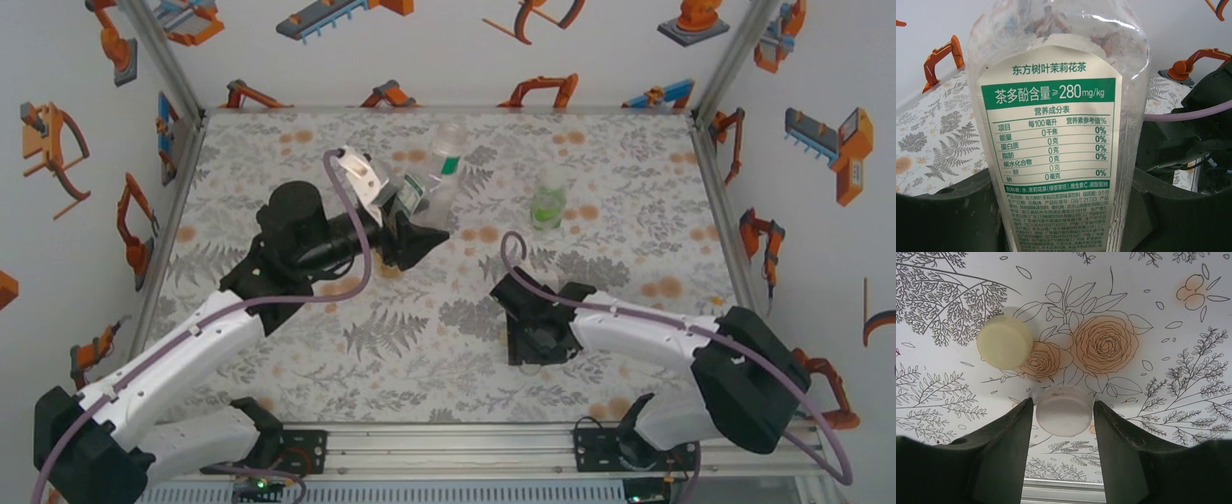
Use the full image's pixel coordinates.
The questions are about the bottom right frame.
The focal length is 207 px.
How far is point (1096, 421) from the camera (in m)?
0.13
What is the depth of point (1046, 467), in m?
0.20
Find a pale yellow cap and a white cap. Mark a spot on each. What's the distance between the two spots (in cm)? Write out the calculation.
Pale yellow cap: at (1004, 343), depth ≈ 11.3 cm
White cap: at (1064, 410), depth ≈ 13.7 cm
Gap in the image plane ≈ 5.3 cm
Depth gap = 13.7 − 11.3 = 2.4 cm
Distance = √(gap in the image plane² + depth gap²) = √(5.3² + 2.4²) = 5.8 cm
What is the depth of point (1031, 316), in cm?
11.5
